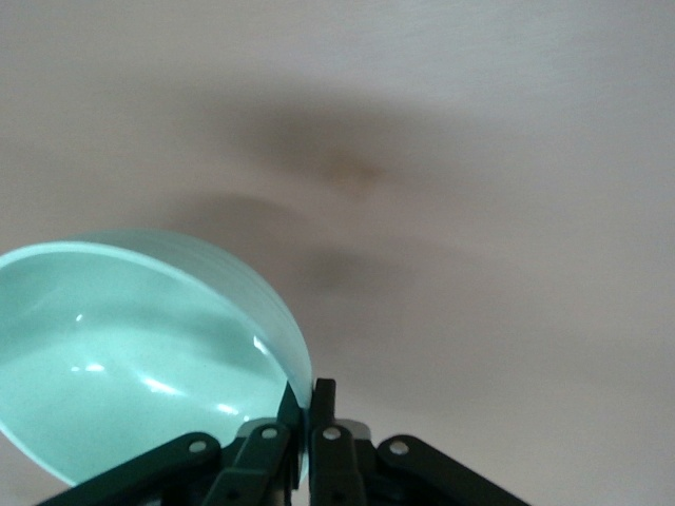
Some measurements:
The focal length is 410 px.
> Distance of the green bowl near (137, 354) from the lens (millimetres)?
Approximately 187 millimetres.
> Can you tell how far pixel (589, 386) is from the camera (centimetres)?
28.3 centimetres or so.
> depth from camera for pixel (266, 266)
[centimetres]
Roughly 26.9 centimetres.
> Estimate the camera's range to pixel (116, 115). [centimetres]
About 23.8 centimetres.
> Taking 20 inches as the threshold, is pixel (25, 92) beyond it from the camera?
No
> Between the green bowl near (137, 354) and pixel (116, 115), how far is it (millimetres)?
143 millimetres or so.
